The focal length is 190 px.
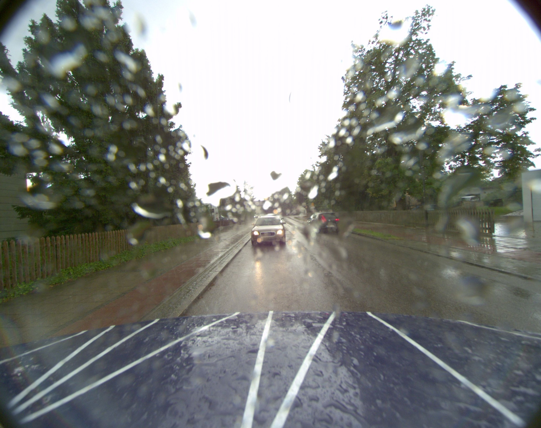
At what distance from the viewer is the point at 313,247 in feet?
29.1

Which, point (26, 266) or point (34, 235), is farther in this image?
point (34, 235)

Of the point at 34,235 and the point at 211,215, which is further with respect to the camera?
the point at 211,215

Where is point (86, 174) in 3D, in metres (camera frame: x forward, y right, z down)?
(6.09, -5.95, -1.32)

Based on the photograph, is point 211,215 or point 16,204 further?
point 211,215

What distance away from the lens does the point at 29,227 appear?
23.3 ft

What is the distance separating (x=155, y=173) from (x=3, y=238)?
5854 millimetres

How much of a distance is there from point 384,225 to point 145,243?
1529 centimetres

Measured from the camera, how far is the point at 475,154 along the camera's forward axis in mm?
12627

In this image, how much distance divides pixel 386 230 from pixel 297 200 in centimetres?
3620

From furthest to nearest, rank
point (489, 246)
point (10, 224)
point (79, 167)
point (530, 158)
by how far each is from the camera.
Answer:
1. point (530, 158)
2. point (10, 224)
3. point (489, 246)
4. point (79, 167)

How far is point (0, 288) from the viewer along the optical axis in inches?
139

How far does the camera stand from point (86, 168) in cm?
616

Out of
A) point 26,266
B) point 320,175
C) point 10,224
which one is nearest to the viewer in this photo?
point 26,266

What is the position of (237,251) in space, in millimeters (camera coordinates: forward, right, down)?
(8248, -1472, 1524)

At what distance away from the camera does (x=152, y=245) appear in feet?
26.1

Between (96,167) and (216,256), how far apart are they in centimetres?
465

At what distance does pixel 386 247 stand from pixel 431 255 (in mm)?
1744

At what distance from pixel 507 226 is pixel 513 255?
8.41m

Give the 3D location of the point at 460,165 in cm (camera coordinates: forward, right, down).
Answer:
(1465, 1460, -386)

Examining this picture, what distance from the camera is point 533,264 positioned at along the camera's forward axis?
16.0 ft

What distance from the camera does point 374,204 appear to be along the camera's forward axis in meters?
21.0

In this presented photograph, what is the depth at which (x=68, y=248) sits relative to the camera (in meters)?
4.72
